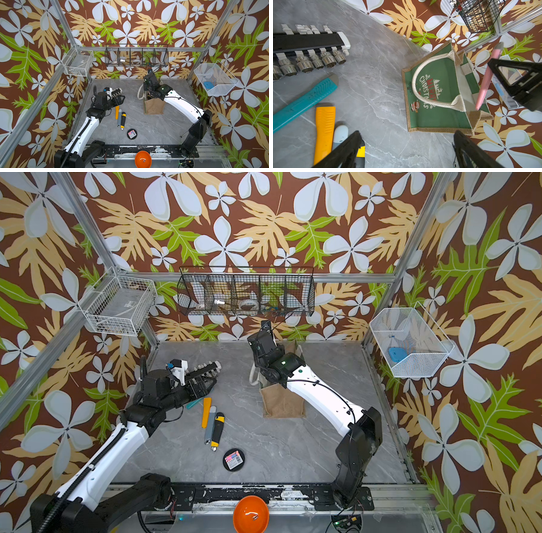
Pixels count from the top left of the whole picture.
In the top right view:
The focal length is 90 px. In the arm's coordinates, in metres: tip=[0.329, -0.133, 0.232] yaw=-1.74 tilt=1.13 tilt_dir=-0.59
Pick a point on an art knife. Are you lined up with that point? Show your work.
Art knife: pixel (485, 81)
Going straight down, the gripper lands at: (350, 138)
Gap right in the image: about 0.188 m
Gap up in the image: about 0.105 m
Image right, in the arm's axes = (cos(yaw), sin(yaw)) = (cos(-1.74), sin(-1.74)) = (-0.168, -0.986)
Image up, in the arm's axes = (-sin(yaw), cos(yaw)) = (0.986, -0.168)
Move = gap right * image right + gap up * image up = 0.188 * (-0.168, -0.986) + 0.105 * (0.986, -0.168) = (0.072, -0.203) m
Target = tip + move = (0.329, -0.133) + (0.072, -0.203) = (0.401, -0.336) m
Distance to move = sqrt(0.072^2 + (-0.203)^2) = 0.215 m
Lined up (within 0.02 m)? 0.215 >= 0.02, so no
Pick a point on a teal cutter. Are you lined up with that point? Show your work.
Teal cutter: pixel (305, 98)
Going straight down, the gripper lands at: (350, 138)
Gap right in the image: about -0.108 m
Gap up in the image: about 0.068 m
Image right, in the arm's axes = (cos(yaw), sin(yaw)) = (cos(-1.74), sin(-1.74)) = (-0.168, -0.986)
Image up, in the arm's axes = (-sin(yaw), cos(yaw)) = (0.986, -0.168)
Move = gap right * image right + gap up * image up = -0.108 * (-0.168, -0.986) + 0.068 * (0.986, -0.168) = (0.085, 0.095) m
Target = tip + move = (0.329, -0.133) + (0.085, 0.095) = (0.414, -0.038) m
Distance to move = sqrt(0.085^2 + 0.095^2) = 0.127 m
Lined up (within 0.02 m)? 0.127 >= 0.02, so no
